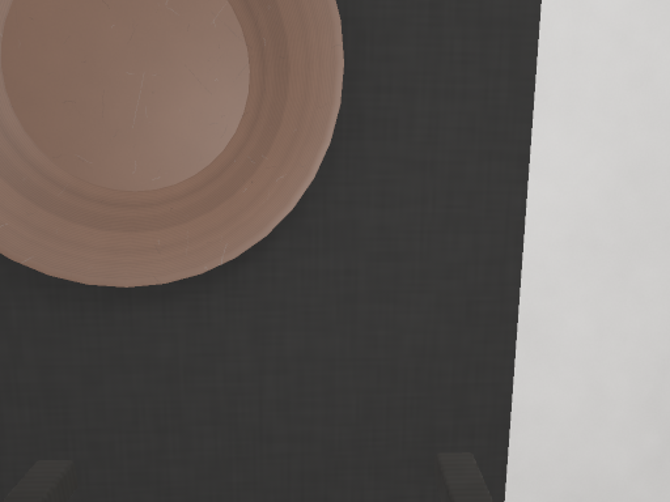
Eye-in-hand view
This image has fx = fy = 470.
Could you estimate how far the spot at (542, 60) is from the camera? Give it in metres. roughly 0.208 m
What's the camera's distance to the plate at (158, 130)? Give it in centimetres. roughly 19.8 cm
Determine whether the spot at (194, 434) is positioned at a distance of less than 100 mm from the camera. no
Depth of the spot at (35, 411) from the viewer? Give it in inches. roughly 8.6 in
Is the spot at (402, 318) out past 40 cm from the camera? no
